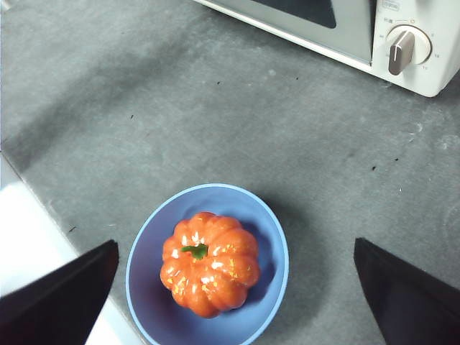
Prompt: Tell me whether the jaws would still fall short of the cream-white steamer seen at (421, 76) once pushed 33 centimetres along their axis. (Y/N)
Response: N

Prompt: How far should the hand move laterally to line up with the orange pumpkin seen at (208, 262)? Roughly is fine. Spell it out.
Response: Left: two centimetres

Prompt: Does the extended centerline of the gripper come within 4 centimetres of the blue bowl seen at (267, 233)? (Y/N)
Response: N

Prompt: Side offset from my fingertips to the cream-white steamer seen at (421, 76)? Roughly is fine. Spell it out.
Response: Right: sixteen centimetres

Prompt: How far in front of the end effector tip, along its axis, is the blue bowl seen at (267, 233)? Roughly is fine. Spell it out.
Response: Fourteen centimetres

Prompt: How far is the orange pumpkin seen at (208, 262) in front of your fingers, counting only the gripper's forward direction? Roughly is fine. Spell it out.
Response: Ten centimetres

